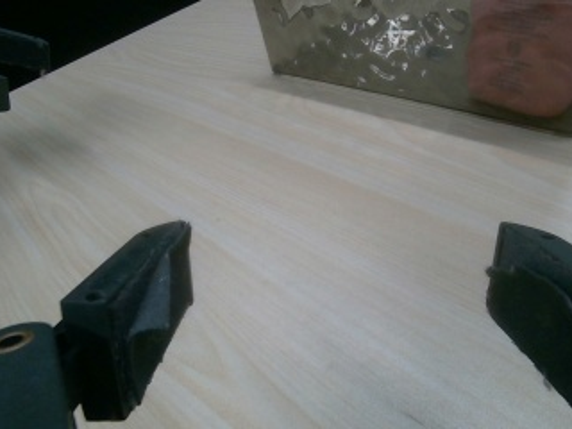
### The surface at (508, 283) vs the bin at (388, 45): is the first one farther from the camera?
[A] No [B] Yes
[A] No

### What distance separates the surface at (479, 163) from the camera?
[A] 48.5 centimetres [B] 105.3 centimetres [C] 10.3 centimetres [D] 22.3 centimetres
[D] 22.3 centimetres

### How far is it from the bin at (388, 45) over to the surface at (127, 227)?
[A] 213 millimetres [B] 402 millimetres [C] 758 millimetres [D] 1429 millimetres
[A] 213 millimetres

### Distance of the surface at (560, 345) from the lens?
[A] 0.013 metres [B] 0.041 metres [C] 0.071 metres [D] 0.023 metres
[C] 0.071 metres

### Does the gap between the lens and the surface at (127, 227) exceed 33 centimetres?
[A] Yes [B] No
[B] No

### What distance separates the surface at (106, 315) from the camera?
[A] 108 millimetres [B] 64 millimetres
[B] 64 millimetres

